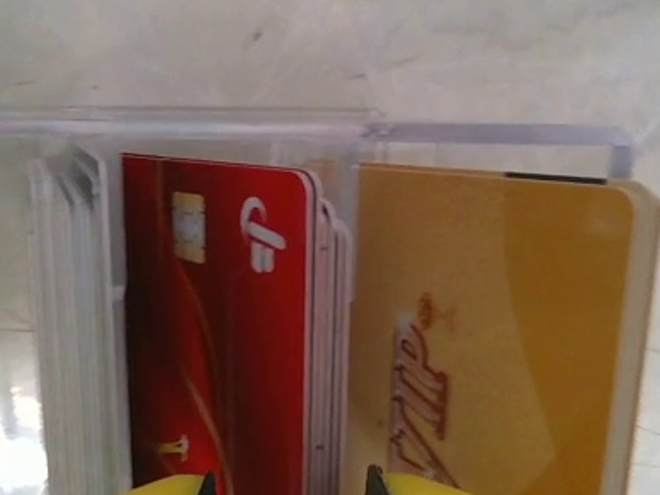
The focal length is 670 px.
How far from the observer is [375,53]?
14.1cm

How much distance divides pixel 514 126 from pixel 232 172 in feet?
0.247

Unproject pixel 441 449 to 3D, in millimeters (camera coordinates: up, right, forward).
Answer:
(-30, 16, 99)

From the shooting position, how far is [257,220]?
0.092m

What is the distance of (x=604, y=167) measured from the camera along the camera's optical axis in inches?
5.85

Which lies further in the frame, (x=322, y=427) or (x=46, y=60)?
(x=46, y=60)

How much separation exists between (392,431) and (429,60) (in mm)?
78

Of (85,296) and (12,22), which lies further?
(12,22)

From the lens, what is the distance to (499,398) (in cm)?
9.3

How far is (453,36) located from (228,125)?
0.050m

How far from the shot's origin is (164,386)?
0.111m

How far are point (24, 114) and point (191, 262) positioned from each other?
6.4cm

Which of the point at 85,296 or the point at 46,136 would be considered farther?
the point at 46,136

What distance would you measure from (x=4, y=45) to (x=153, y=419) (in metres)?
0.085

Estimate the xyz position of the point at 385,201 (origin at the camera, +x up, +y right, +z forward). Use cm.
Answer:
(0.7, 0.8, 10.2)

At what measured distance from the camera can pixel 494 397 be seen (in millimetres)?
93

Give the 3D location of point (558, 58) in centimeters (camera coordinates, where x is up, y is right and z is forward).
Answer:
(3.9, 4.7, 14.3)

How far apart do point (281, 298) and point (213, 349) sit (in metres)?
0.018

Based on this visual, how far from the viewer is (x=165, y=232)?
10.6 cm

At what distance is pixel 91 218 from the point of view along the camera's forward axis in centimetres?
8.8

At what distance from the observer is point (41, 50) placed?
0.136 m
